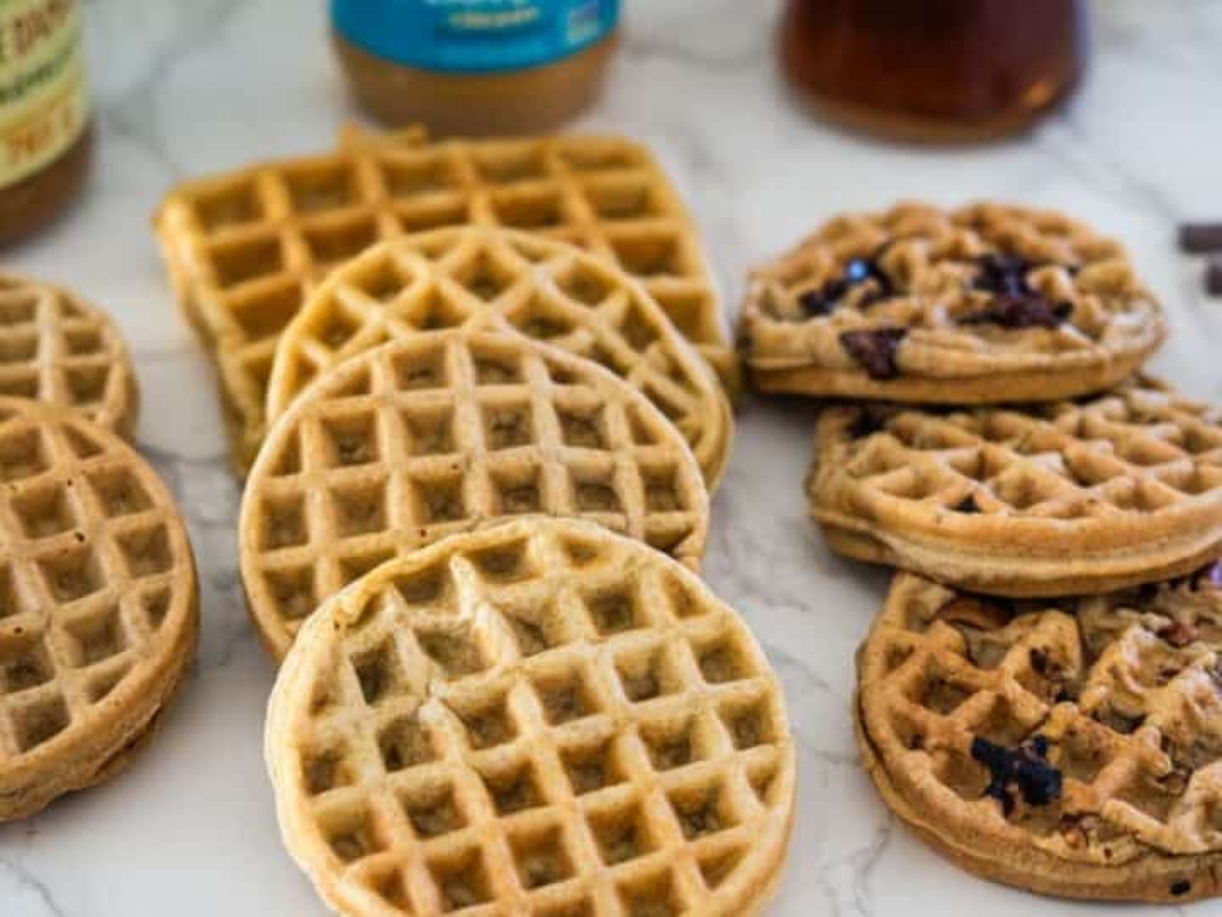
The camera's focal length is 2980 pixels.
<question>Compare the square waffle at column 399, row 194 with point column 569, row 676: which one is closer to the camera?</question>
<answer>Point column 569, row 676 is closer to the camera.</answer>
<question>Compare point column 1070, row 148 with the chocolate chunk at column 1020, row 311: which one is closer to the camera?</question>
<answer>The chocolate chunk at column 1020, row 311 is closer to the camera.</answer>
<question>Say the depth of point column 952, row 257.</question>
<answer>It's roughly 0.685 m from the lens.</answer>
<question>Please tell me the depth of point column 856, row 257 as seen from the camera.</question>
<answer>About 0.688 m.</answer>
<question>Distance from the chocolate chunk at column 1020, row 311 to the square waffle at column 399, row 194?</question>
<answer>Roughly 0.157 m in a straight line.</answer>
<question>Judging from the image, how far is point column 569, row 676 from point column 856, row 257?</question>
<answer>About 0.151 m.</answer>
